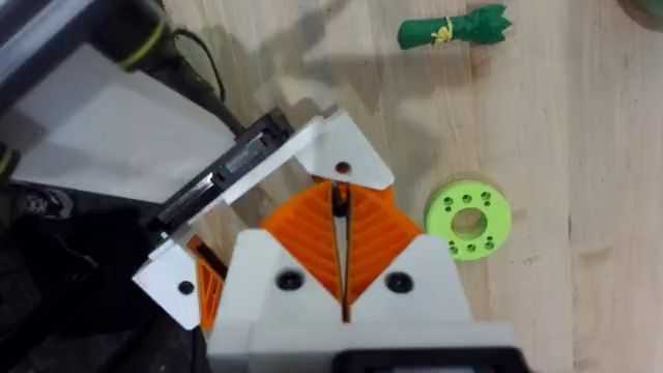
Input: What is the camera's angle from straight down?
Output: 17 deg
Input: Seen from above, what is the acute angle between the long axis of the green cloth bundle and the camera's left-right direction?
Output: 3 deg
